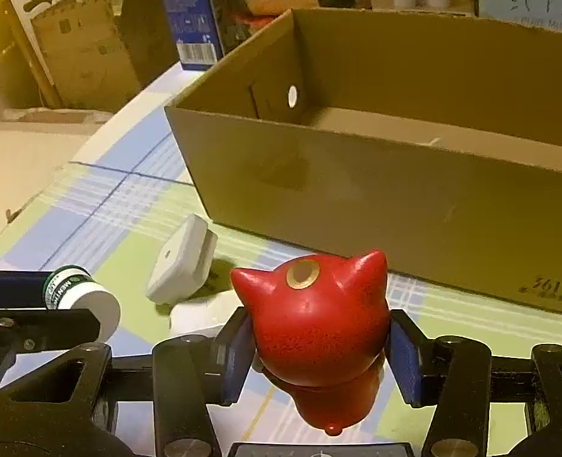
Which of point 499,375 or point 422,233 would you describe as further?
point 422,233

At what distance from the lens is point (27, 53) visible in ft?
4.20

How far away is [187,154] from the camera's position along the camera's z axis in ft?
1.21

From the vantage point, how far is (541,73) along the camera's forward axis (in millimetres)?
359

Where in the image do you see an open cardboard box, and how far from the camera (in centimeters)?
(402, 192), 27.7 centimeters

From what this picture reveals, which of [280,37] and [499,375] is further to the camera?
[280,37]

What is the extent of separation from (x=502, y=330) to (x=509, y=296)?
26 mm

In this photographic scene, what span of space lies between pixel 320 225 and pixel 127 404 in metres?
0.20

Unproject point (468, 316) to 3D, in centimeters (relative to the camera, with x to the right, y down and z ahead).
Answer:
(13.4, 6.5, 30.5)

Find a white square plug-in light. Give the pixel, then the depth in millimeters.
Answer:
(181, 261), 325 millimeters

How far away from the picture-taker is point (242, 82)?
41.5cm

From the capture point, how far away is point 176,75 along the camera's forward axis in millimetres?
688

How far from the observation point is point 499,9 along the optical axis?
438 millimetres

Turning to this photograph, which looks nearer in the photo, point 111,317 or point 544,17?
point 111,317

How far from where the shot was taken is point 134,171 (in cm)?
52.1

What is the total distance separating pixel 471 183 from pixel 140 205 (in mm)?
347

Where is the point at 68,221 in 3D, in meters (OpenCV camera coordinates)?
(-0.243, -0.006, 0.479)

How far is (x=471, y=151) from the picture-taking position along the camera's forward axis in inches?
16.73

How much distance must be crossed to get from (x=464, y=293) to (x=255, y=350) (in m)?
0.24

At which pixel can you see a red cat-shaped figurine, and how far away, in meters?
[319, 318], 0.117 meters
